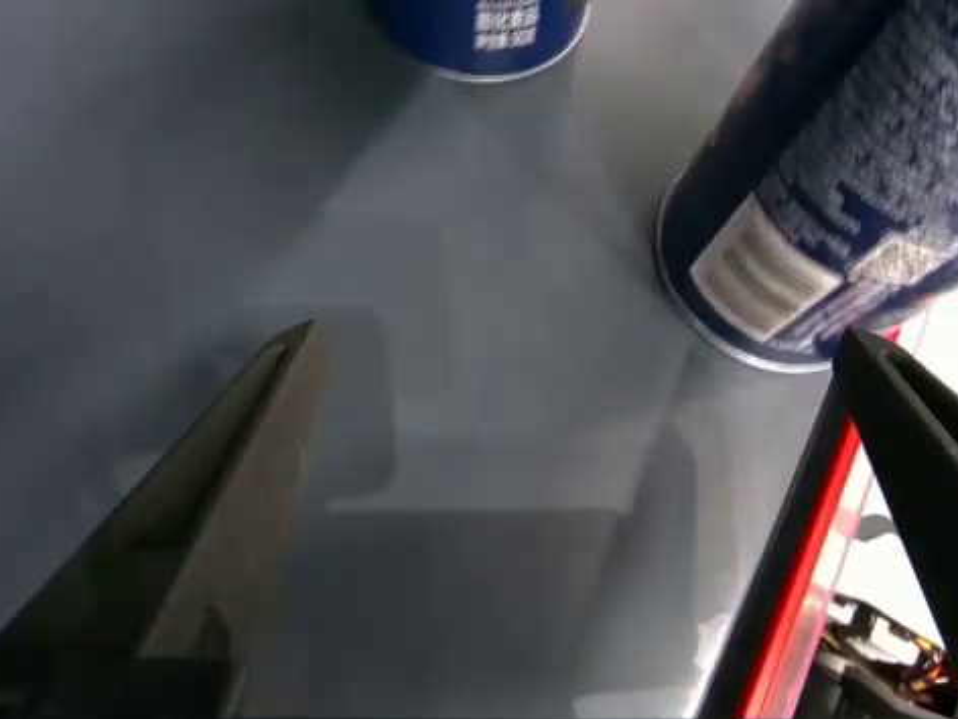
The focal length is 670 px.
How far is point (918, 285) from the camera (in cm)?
12.4
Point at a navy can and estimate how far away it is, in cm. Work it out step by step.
Location: (484, 39)
Opposite edges: (394, 40), (575, 40)
Span in pixels = 575 - 394 = 181 px
Real span ≈ 5.0 cm
Distance = focal length · real span / span in pixels = 670 · 5.0 / 181 = 18.5 cm
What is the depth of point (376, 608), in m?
0.143
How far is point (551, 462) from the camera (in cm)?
15.6
